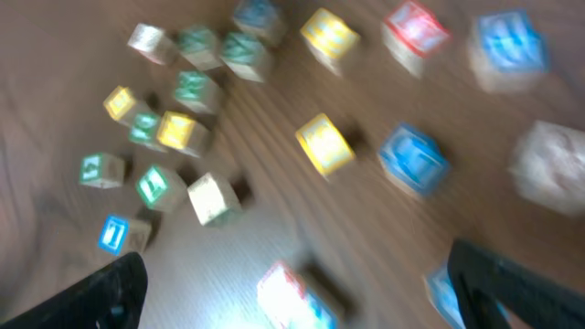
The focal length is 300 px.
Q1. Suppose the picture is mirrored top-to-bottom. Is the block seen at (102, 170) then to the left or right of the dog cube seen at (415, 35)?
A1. Left

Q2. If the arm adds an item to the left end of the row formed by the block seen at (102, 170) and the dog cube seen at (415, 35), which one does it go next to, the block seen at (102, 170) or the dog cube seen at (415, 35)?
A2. The block

